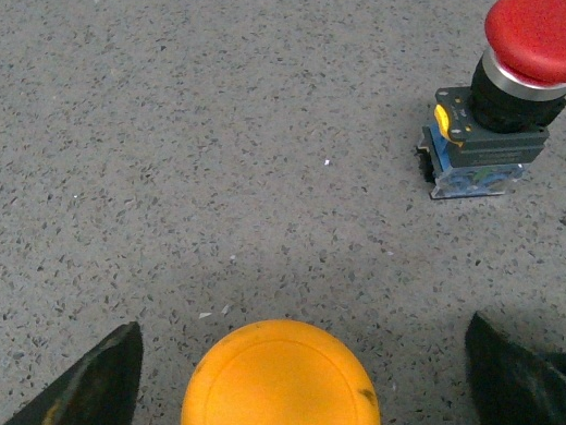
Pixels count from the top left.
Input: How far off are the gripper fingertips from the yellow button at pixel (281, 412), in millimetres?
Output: 25
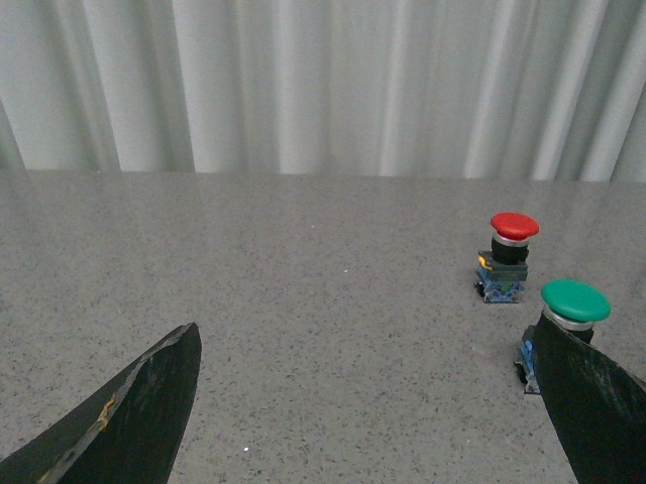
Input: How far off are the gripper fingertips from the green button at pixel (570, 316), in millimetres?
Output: 196
